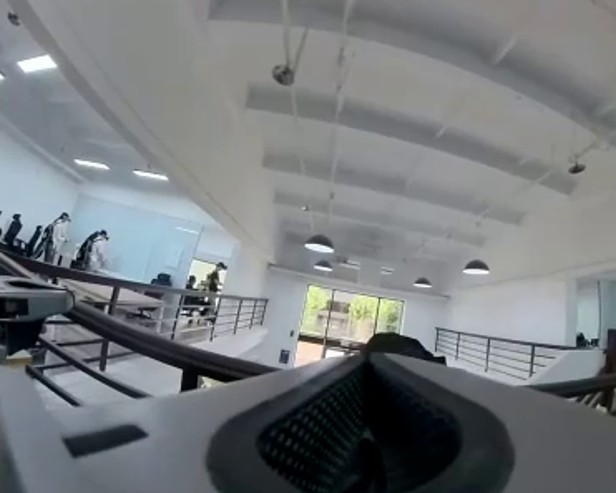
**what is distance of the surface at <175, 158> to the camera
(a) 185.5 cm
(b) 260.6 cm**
(b)

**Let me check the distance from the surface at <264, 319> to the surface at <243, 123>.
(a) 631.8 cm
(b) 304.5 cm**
(a)

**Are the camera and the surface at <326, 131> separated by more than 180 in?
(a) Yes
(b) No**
(b)

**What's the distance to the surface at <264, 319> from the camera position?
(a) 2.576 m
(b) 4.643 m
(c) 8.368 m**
(c)

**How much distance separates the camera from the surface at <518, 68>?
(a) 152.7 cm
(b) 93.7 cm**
(a)

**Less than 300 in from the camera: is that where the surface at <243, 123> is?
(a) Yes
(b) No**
(a)

